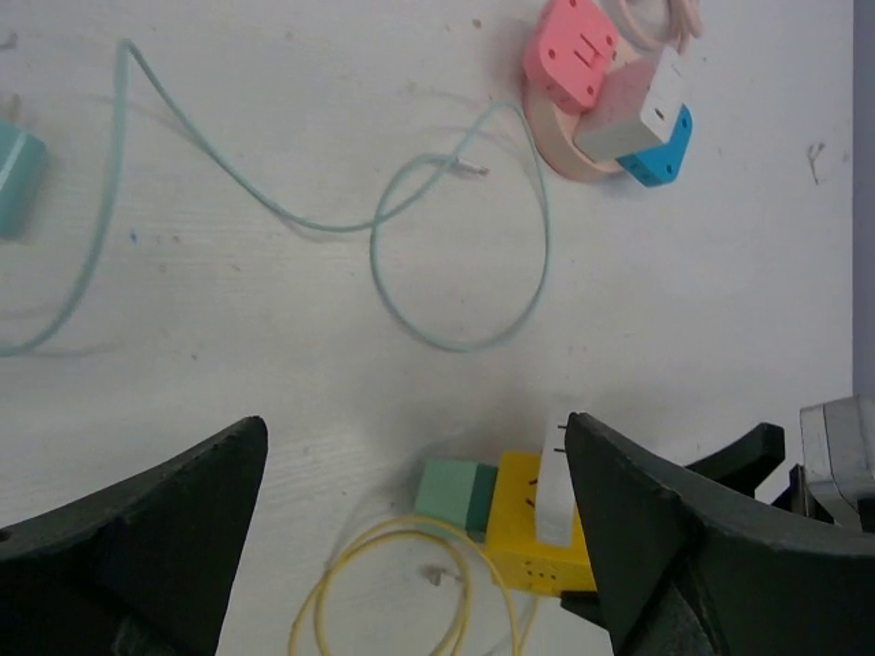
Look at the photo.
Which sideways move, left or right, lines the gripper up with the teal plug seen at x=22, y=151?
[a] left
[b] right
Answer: a
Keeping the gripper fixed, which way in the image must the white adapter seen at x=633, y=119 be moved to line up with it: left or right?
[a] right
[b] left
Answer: b
